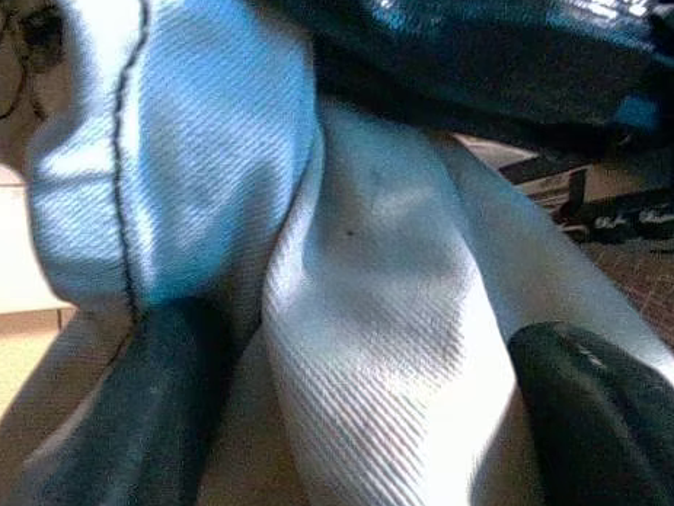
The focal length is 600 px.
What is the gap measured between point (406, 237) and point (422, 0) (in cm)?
3.3

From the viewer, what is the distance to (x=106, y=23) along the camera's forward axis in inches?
2.75

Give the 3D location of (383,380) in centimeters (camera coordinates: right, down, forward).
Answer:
(0.6, 1.7, 7.6)

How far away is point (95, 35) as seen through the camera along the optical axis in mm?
69

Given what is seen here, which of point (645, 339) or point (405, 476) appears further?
point (645, 339)

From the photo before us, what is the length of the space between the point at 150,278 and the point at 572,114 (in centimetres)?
6.6

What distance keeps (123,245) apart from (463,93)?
52mm

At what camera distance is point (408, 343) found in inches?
3.18

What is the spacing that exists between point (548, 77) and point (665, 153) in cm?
2.9

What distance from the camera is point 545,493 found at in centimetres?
7.9

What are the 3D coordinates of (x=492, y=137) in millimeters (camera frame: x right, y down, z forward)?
(25, -19, 98)

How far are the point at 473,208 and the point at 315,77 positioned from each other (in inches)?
1.41

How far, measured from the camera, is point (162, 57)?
2.91 inches

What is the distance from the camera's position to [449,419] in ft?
0.245

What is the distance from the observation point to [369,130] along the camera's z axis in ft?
0.320

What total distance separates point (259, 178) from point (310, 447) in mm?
37

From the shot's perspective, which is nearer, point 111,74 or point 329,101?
point 111,74

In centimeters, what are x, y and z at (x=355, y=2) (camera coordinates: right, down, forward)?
(0.2, -3.1, 7.5)

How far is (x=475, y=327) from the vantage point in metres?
0.084

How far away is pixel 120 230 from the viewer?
0.078m
